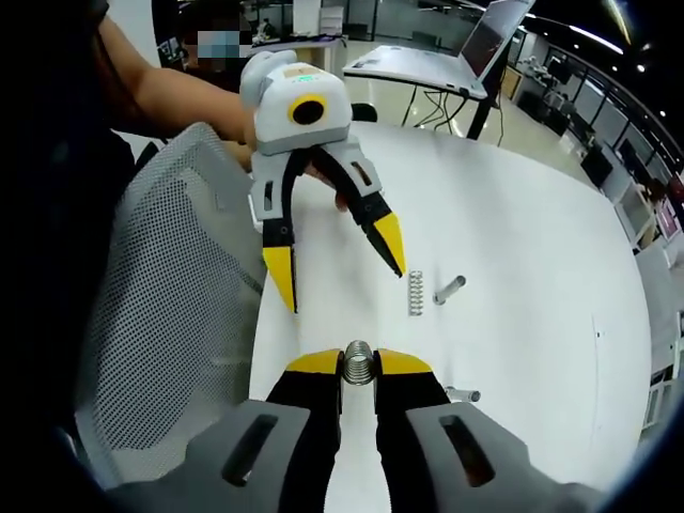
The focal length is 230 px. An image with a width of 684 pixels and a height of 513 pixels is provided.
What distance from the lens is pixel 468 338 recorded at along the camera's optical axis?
9.00 inches

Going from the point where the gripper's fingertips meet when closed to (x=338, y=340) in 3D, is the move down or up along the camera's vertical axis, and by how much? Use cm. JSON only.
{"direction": "down", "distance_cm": 3.1}

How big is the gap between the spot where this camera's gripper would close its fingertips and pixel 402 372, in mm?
47

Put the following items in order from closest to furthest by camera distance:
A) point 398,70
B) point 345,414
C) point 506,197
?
point 345,414 → point 398,70 → point 506,197

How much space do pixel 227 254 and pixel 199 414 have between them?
19.8 cm

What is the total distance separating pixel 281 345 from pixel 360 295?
10.5cm

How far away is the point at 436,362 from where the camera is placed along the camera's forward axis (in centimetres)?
21.5

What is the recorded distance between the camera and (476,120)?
0.486 m

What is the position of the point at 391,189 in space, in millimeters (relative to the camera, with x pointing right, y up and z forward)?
(64, 98, 341)

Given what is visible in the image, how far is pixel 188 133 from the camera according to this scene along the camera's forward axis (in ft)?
0.521

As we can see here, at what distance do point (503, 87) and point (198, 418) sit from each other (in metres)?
6.051

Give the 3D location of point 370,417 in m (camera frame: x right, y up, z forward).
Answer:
(0.020, -0.167, 0.185)

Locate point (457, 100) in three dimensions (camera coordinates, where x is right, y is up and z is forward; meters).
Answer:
(1.482, 2.100, 2.364)

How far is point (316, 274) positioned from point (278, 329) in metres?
0.079

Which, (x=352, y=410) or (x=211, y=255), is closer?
(x=352, y=410)

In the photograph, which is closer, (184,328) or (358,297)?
(184,328)

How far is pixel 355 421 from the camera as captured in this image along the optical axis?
0.182m

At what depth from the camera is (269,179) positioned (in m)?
0.164

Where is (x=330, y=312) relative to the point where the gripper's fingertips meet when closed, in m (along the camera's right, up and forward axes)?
(-0.026, -0.004, 0.117)

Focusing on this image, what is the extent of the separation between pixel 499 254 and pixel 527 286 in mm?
69

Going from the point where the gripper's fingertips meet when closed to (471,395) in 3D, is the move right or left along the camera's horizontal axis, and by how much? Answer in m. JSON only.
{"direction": "right", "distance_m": 0.101}

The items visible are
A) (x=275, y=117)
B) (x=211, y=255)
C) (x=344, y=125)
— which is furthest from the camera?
(x=211, y=255)

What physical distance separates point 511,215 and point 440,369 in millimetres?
301

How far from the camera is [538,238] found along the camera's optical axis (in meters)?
0.311

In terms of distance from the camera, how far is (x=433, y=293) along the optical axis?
0.258 meters

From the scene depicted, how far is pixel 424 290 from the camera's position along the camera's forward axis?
0.260 m

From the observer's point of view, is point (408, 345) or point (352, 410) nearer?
point (352, 410)
